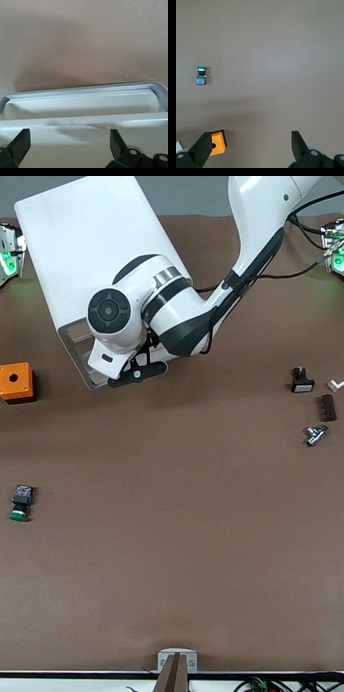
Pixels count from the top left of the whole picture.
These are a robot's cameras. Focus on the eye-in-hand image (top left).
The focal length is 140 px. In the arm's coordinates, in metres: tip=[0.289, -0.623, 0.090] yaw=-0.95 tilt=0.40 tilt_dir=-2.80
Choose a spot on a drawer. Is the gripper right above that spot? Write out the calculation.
Drawer: pixel (81, 120)
Where the gripper would land: (70, 135)
Offset right in the picture: about 0.013 m
Offset up in the picture: about 0.020 m
Picture right, in the arm's axes = (cos(yaw), sin(yaw)) = (cos(-0.95), sin(-0.95)) = (0.582, -0.813)
Picture up, in the arm's axes = (-sin(yaw), cos(yaw)) = (0.813, 0.582)
Move = offset right * picture right + offset up * picture up = 0.013 * (0.582, -0.813) + 0.020 * (0.813, 0.582) = (0.024, 0.001) m
Target = tip + move = (0.289, -0.623) + (0.024, 0.001) = (0.313, -0.622) m
Length of the move = sqrt(0.024^2 + 0.001^2) = 0.024 m
Lined up (within 0.02 m)? 0.024 >= 0.02, so no
